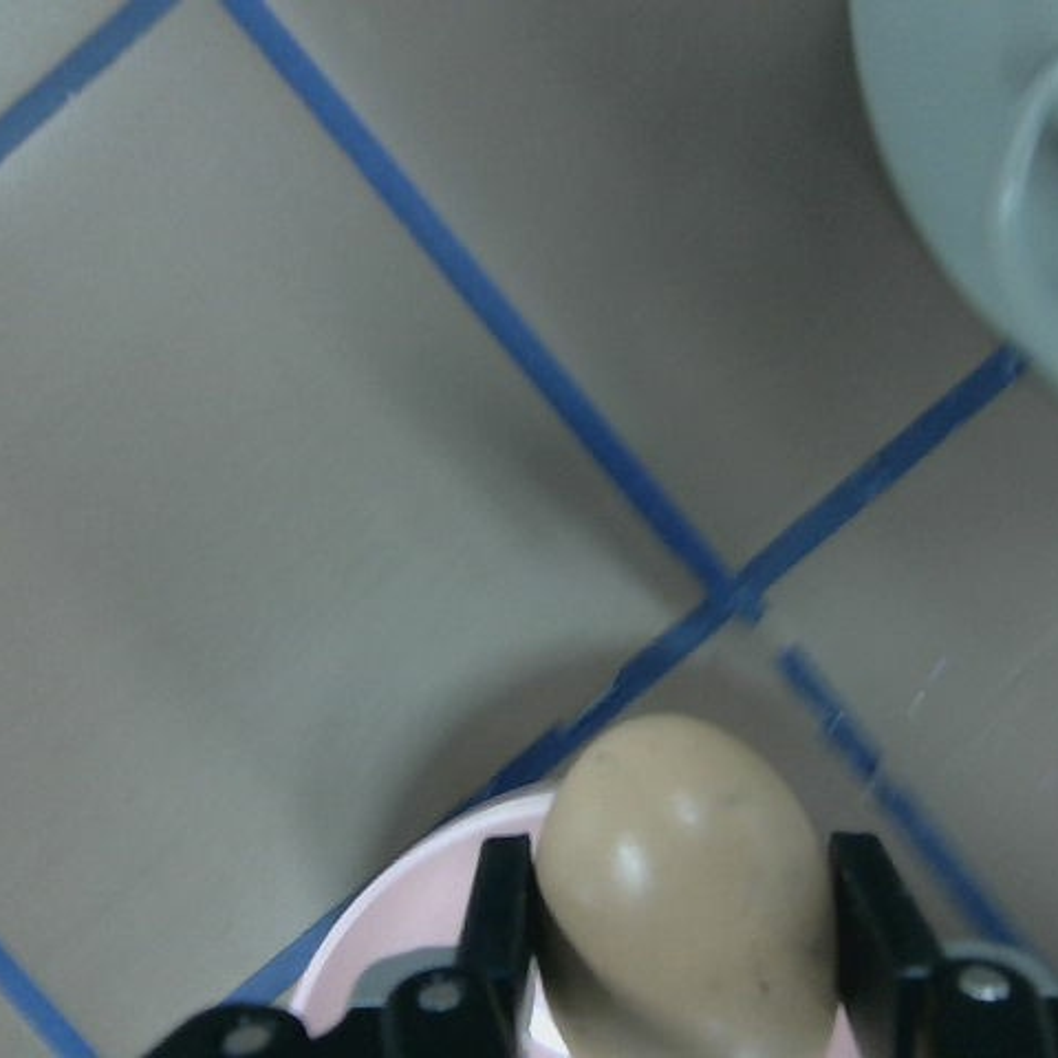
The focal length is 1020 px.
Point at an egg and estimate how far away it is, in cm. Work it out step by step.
Position in the image: (684, 860)
Edge pixels: (541, 886), (827, 886)
Apparent span = 827 - 541 = 286 px
Real span ~ 4.0 cm
Depth = focal length * real span / apparent span = 1020 * 4.0 / 286 = 14.3 cm
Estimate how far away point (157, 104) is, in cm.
29.2
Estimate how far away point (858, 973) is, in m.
0.138
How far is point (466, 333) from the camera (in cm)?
29.7
